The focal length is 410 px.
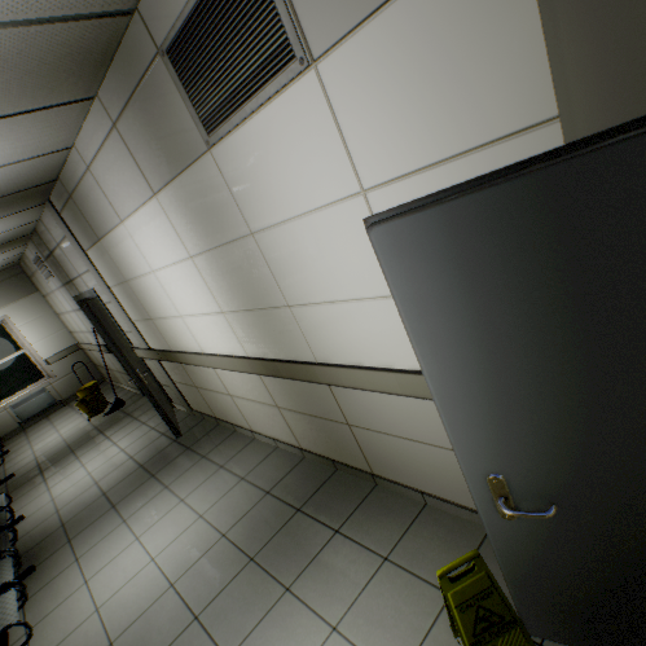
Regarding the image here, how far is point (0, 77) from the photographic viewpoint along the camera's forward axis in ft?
7.62

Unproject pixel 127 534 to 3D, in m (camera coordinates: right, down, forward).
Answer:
(-1.94, 2.12, 4.16)

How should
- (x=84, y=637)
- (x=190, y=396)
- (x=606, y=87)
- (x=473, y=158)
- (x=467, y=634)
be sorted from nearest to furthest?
(x=606, y=87), (x=473, y=158), (x=467, y=634), (x=84, y=637), (x=190, y=396)

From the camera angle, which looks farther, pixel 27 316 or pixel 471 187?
pixel 27 316

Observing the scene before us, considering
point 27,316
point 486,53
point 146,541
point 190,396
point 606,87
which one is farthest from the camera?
point 27,316

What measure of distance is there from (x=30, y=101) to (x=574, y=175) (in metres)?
3.08

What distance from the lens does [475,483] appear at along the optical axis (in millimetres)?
1487

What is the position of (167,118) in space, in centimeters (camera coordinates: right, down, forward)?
(-90, -119, 261)

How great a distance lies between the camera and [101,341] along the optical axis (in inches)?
331

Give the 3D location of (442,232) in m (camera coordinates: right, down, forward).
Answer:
(0.32, -0.24, 1.11)

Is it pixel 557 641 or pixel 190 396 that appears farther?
pixel 190 396

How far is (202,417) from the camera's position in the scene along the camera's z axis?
6.04m

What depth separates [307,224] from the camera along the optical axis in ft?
7.20

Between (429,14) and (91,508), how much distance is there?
5765 millimetres

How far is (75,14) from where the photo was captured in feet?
6.95

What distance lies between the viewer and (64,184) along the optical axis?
4.67m

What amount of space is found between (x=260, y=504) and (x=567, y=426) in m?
3.07

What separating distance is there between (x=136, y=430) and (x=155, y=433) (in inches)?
26.7

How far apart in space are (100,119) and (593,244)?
136 inches

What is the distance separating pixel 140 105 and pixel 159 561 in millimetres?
3496

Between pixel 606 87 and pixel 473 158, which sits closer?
pixel 606 87

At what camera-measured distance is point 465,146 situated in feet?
4.61

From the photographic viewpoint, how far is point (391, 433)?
2679mm
